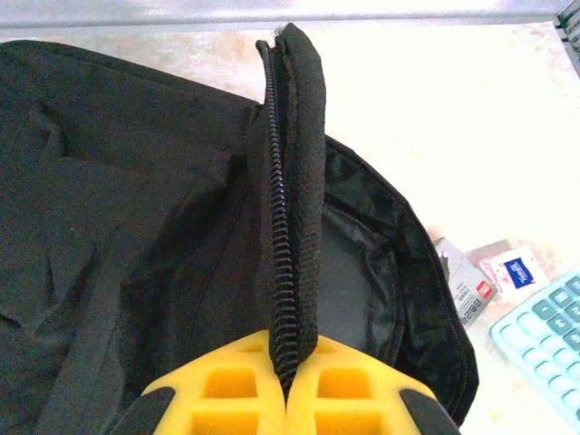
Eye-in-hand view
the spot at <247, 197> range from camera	0.327 meters
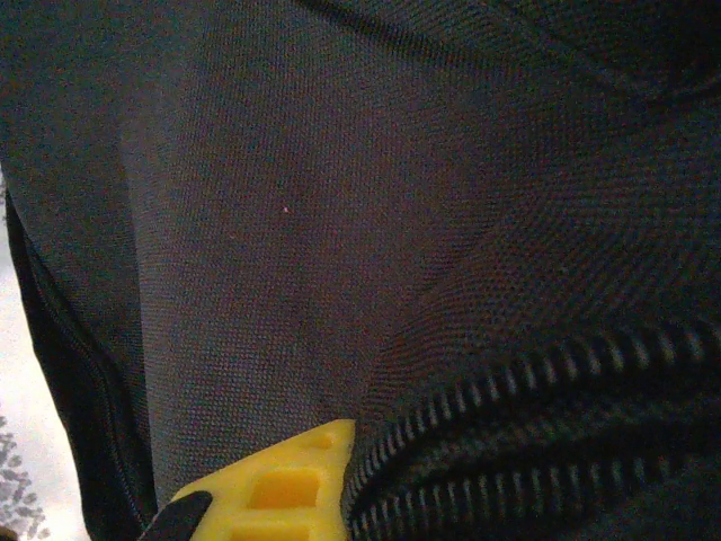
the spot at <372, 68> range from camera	0.118 meters
